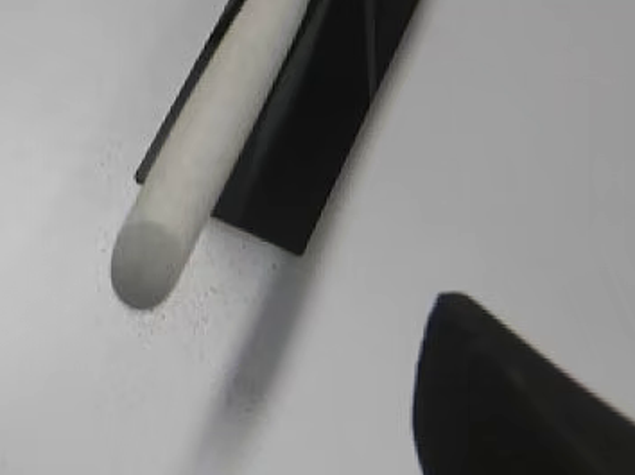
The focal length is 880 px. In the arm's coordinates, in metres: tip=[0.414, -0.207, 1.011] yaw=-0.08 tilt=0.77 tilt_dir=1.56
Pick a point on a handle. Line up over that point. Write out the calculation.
Handle: pixel (207, 138)
Where the gripper would land: (240, 453)
Gap right in the image ≈ -0.004 m
Gap up in the image ≈ 0.070 m
Image right, in the arm's axes = (cos(yaw), sin(yaw)) = (cos(-0.08), sin(-0.08)) = (0.997, -0.080)
Image up, in the arm's axes = (-sin(yaw), cos(yaw)) = (0.080, 0.997)
Move = gap right · image right + gap up · image up = -0.004 · (0.997, -0.080) + 0.070 · (0.080, 0.997) = (0.002, 0.070) m
Goal = tip + move = (0.414, -0.207) + (0.002, 0.070) = (0.416, -0.137) m
Length of the move = √(0.002² + 0.070²) = 0.070 m
Lined up before the move (within 0.02 m)? 0.070 ≥ 0.02, so no
